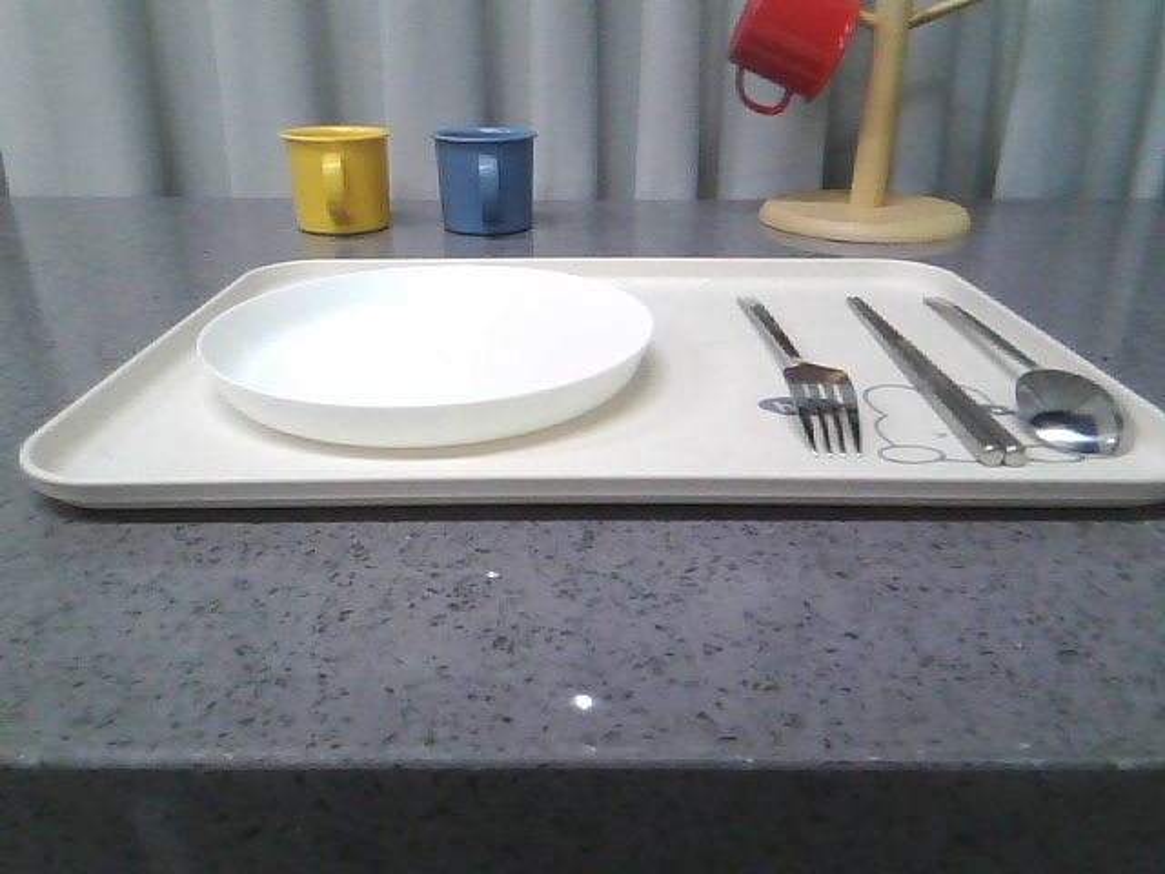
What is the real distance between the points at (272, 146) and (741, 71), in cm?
39.5
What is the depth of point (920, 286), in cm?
49.2
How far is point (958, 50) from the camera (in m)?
0.77
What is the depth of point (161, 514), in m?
0.27
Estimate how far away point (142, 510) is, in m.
0.27
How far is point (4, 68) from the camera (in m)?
0.75
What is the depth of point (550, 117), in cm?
74.3
